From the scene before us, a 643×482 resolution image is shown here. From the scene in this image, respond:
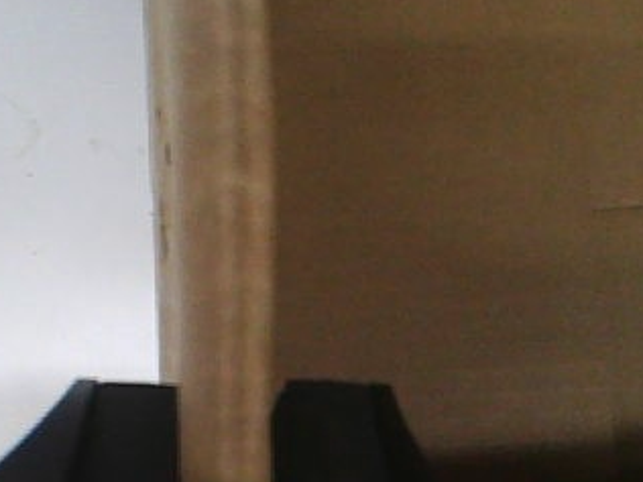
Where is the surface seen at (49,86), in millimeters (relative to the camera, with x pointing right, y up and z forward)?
(-109, 62, 396)

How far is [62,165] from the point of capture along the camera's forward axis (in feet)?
1.280

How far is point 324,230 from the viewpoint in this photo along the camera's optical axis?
31.8cm

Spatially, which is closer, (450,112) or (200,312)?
(200,312)

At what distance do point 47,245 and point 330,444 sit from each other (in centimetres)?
30.6

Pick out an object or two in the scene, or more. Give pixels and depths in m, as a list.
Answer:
- brown box [558, 92]: 0.341 m

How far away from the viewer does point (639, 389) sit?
1.101ft

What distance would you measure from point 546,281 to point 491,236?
0.022 meters

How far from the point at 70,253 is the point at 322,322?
0.121m

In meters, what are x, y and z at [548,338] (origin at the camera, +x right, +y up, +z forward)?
(0.071, -0.031, 0.331)

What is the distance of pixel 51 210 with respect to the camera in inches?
15.19

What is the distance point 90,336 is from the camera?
379 millimetres

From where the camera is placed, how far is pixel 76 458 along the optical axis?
9.1 centimetres

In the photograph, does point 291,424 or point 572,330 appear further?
point 572,330

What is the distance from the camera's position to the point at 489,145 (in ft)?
1.096

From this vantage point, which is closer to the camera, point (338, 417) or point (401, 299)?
point (338, 417)

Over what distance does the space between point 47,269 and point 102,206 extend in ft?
0.108

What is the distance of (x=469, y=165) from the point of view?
1.089 ft
